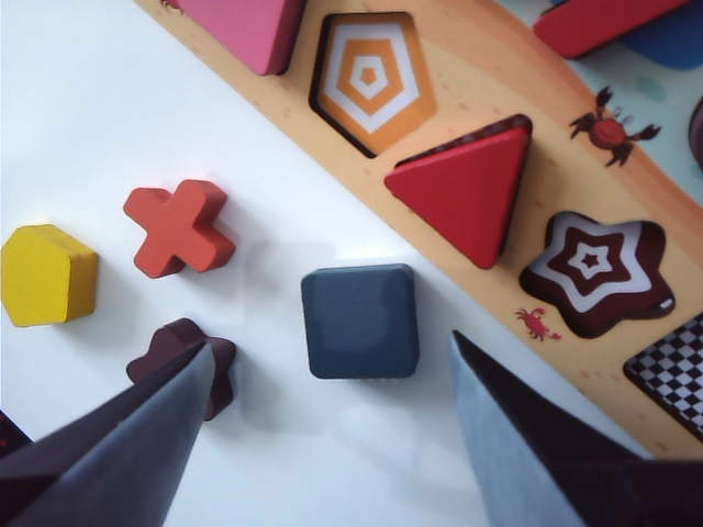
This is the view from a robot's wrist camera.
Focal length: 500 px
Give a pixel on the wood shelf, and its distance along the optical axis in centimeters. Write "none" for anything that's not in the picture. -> none
Give the depth of the red triangle relative to the camera. Report lengths in centimeters. Write "none" for anything that's not in the picture. -> The depth is 12.5 centimeters.
